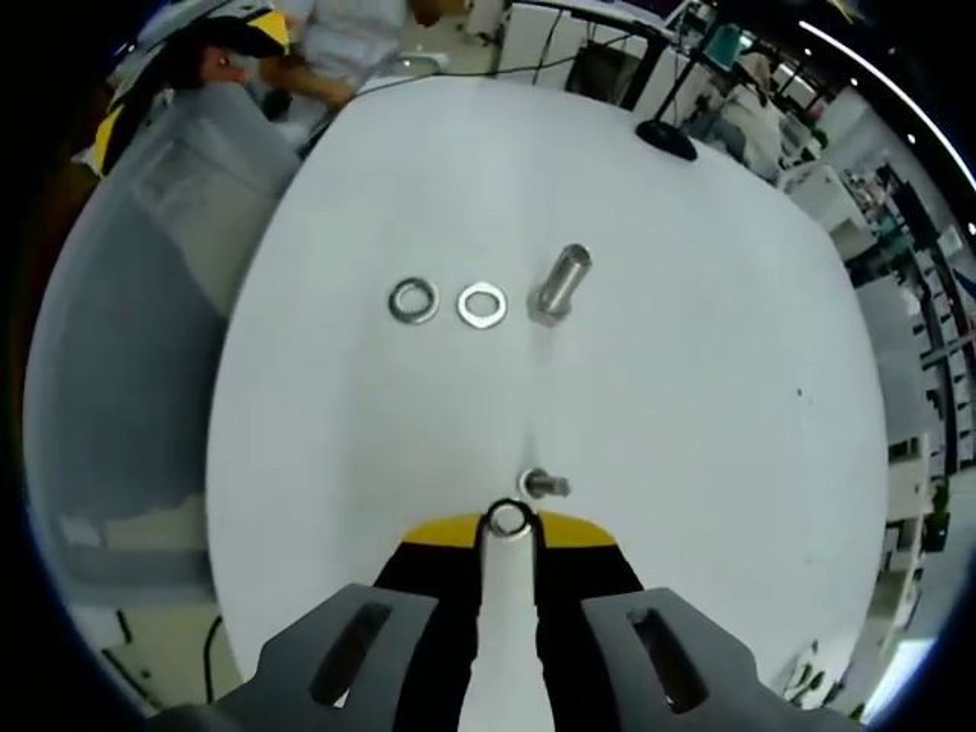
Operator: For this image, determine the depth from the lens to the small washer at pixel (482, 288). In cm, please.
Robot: That's 23.1 centimetres.
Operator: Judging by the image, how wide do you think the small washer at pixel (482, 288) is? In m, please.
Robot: I'd estimate 0.035 metres.
